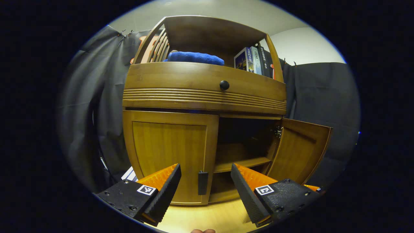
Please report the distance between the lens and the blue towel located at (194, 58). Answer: It's about 256 mm away.
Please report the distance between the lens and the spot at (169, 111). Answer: It's about 256 mm away.
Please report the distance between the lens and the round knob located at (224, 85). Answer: It's about 247 mm away.
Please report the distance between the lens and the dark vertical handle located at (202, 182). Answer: It's about 277 mm away.
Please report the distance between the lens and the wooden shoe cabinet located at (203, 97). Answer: It's about 257 mm away.
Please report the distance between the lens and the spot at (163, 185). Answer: It's about 79 mm away.
